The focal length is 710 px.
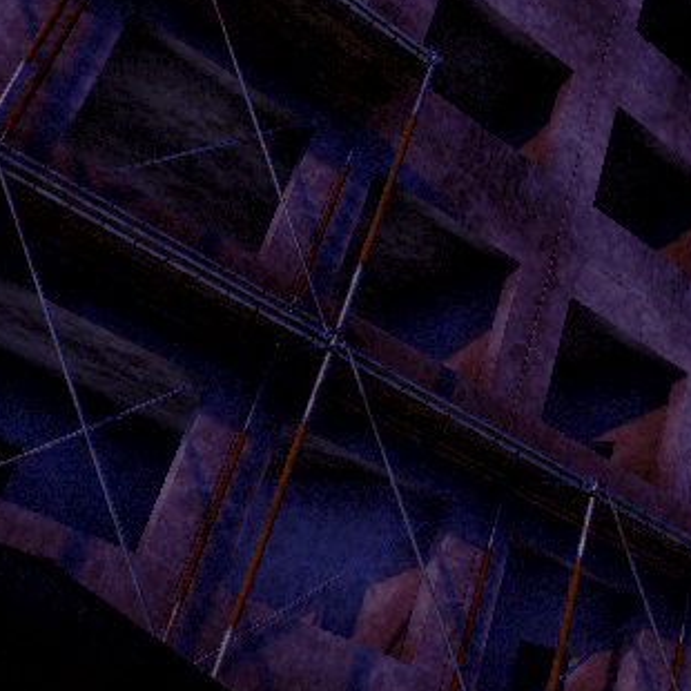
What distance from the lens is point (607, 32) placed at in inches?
549

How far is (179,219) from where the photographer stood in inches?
347

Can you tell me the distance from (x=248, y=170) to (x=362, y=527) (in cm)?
659

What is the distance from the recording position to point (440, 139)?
1136 centimetres

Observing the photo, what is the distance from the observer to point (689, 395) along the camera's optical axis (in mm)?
13439

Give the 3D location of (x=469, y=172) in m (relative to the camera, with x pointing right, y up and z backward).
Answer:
(1.86, 2.70, -11.57)

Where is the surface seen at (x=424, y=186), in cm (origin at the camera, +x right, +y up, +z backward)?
(113, 240, -1105)

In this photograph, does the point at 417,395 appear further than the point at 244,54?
No

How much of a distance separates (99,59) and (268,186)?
15.0 feet

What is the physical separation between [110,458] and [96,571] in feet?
27.4

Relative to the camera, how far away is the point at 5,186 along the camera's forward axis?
603 cm

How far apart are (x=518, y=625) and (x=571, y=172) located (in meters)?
8.45

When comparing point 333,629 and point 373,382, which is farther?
point 333,629

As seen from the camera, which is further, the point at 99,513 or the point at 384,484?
the point at 99,513

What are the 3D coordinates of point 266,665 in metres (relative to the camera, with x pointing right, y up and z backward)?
(-0.98, -3.84, -8.51)

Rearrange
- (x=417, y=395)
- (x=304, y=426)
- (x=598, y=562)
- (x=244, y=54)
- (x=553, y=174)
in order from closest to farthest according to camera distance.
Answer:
(x=304, y=426), (x=417, y=395), (x=244, y=54), (x=598, y=562), (x=553, y=174)

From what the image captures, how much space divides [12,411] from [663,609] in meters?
12.7

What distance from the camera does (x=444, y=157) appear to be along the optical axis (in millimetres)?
11350

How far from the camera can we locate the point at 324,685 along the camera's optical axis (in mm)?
8882

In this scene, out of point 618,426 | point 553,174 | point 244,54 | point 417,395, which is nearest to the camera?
point 417,395

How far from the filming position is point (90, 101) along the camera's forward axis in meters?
11.9

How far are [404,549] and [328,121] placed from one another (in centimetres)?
663

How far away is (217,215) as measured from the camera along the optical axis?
46.9 feet
